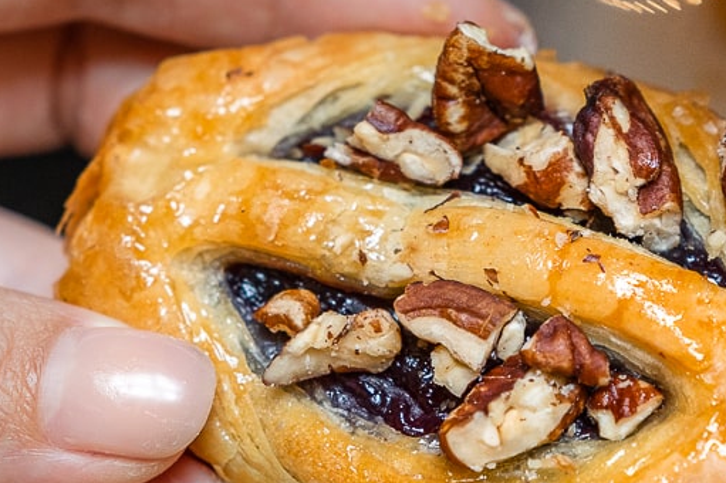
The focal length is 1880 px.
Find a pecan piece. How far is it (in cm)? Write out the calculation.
Pixel: (630, 164)
Edges: (598, 80), (662, 250)
Apparent span = √((662 − 598)² + (250 − 80)²) = 182 px
Physical span ≈ 1.6 cm
Distance = focal length × physical span / apparent span = 1880 × 1.6 / 182 = 16.5 cm
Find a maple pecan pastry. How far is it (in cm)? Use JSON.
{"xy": [495, 307], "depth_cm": 15.9}
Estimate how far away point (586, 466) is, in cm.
16.0
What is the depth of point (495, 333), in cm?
15.9
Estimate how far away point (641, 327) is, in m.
0.16
